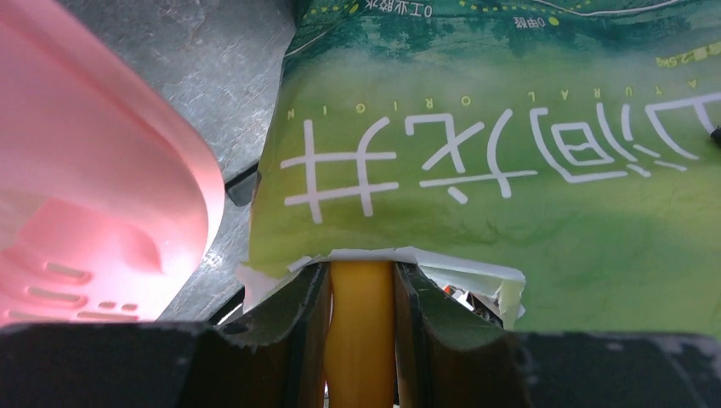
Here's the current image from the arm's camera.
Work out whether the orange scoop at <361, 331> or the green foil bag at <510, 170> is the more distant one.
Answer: the green foil bag
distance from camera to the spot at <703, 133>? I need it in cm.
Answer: about 13.4 centimeters
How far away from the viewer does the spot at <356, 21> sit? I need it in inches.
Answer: about 5.7 inches
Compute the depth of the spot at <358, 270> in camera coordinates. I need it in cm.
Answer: about 11.4 centimeters
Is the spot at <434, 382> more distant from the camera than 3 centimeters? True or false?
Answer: true
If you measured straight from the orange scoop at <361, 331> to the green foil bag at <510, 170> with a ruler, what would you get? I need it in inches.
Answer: about 3.0 inches
